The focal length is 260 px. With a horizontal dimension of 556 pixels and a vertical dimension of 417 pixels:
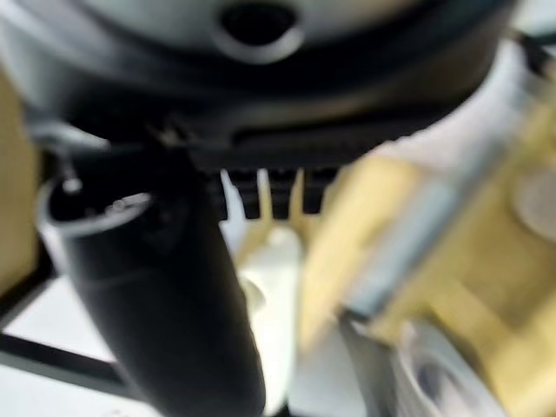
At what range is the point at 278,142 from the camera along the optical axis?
60 millimetres

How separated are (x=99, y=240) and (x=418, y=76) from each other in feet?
0.215

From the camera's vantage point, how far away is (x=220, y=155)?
0.212 feet

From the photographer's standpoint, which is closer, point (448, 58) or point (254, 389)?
point (448, 58)

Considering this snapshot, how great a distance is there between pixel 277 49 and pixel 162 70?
0.020 meters

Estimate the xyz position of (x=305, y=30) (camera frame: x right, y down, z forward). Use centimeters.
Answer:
(0.4, -2.9, 4.2)

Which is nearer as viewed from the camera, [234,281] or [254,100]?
[254,100]

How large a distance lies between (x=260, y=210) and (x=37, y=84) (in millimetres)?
106

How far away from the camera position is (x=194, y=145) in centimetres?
6.0

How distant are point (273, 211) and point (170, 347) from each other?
8.9 centimetres

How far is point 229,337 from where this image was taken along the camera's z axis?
0.068 m

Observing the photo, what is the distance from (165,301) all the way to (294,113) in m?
0.048

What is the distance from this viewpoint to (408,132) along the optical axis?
0.197ft

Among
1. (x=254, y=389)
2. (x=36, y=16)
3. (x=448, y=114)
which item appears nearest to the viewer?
(x=36, y=16)

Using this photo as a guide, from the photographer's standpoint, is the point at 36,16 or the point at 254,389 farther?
the point at 254,389

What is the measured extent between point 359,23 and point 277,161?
35 millimetres

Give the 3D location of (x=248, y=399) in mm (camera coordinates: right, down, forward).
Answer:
(-8, 54, 77)

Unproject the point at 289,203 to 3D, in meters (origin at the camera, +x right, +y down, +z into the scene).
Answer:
(0.006, -0.006, 0.135)

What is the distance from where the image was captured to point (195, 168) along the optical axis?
0.208 ft

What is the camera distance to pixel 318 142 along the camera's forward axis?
0.200ft

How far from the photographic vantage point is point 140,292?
0.054 metres

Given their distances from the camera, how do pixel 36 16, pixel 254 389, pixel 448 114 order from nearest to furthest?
1. pixel 36 16
2. pixel 448 114
3. pixel 254 389

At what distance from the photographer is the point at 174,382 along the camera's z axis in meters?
0.065
